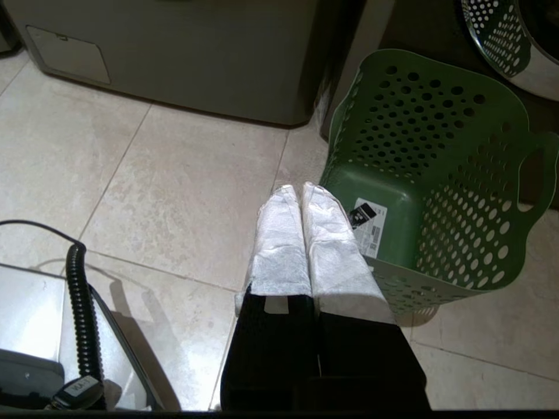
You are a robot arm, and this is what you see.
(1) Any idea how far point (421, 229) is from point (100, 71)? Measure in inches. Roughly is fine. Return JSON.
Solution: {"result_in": 30}
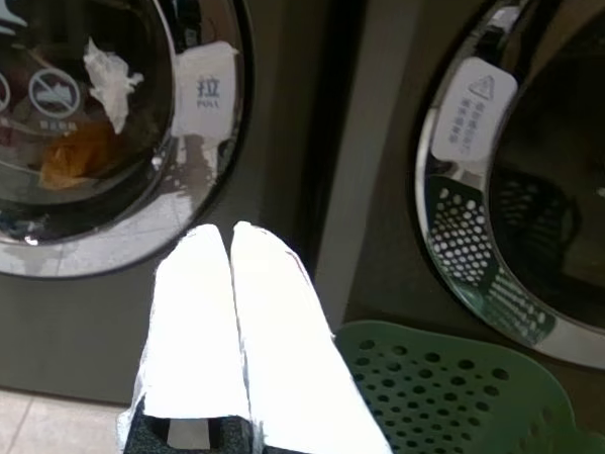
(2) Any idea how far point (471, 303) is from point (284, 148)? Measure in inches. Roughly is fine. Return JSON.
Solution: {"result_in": 10}
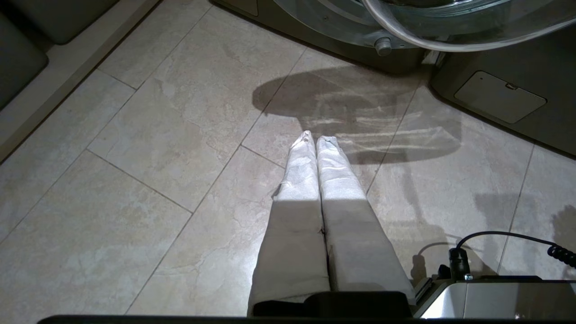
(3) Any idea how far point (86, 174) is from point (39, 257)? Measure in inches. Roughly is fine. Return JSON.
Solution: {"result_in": 8}
